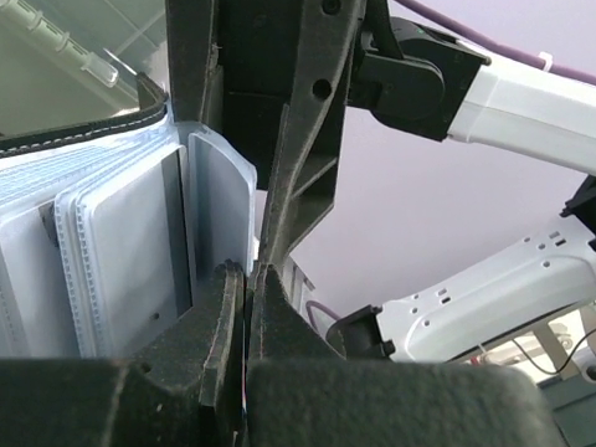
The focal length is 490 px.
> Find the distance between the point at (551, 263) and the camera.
It's about 40.2 centimeters away.
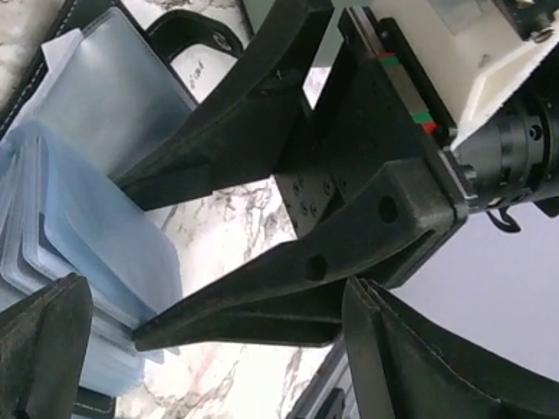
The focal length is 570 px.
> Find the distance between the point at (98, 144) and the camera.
It's about 22.7 centimeters away.
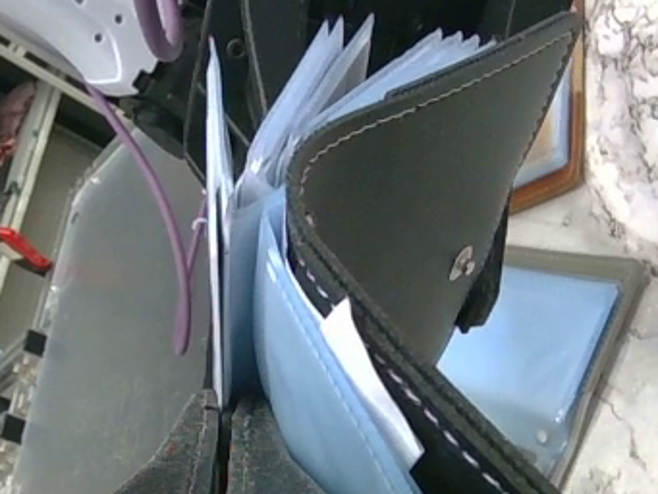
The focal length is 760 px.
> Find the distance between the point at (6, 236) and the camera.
It's about 100.5 centimeters away.
